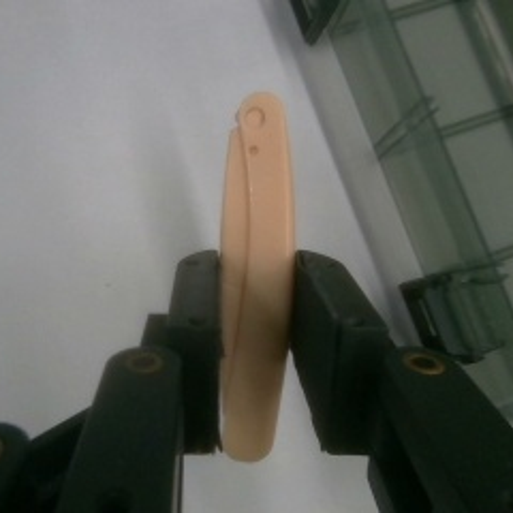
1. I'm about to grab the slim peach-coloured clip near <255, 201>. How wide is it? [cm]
1.3 centimeters
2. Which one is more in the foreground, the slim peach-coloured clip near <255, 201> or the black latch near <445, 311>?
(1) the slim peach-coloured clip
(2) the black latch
(1) the slim peach-coloured clip
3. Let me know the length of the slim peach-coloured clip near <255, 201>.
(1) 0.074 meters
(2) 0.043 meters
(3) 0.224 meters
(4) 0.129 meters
(1) 0.074 meters
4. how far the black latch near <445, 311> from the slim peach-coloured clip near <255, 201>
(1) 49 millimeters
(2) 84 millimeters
(2) 84 millimeters
